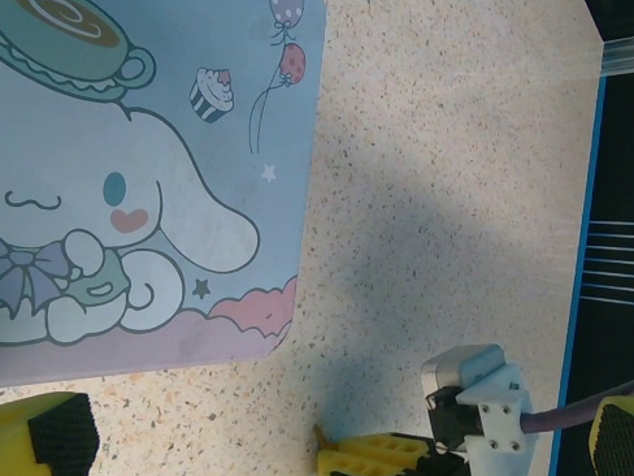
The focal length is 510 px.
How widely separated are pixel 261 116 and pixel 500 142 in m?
0.364

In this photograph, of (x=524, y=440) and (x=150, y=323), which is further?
(x=524, y=440)

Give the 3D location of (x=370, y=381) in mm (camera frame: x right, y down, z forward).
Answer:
(36, 95, 333)

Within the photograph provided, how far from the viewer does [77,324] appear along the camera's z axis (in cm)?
12.0

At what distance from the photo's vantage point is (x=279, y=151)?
0.533 feet

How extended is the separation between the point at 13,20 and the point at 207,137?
0.170 feet

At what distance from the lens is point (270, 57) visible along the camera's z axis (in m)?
0.157

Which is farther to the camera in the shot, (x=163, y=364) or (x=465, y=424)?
(x=465, y=424)

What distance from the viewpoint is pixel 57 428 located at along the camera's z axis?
8.5cm

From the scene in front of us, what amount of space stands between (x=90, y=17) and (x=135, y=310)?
0.071 metres

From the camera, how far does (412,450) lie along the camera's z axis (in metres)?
0.277

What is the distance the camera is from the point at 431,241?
38.1cm

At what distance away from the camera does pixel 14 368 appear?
0.111 metres

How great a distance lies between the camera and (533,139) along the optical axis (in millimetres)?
524

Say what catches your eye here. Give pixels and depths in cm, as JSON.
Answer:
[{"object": "cartoon tin", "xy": [112, 184], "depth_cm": 12.4}]

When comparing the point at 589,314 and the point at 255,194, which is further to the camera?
the point at 589,314

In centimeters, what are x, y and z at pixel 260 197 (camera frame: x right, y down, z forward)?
(-1.7, -1.3, 15.8)

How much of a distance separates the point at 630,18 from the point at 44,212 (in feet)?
2.673
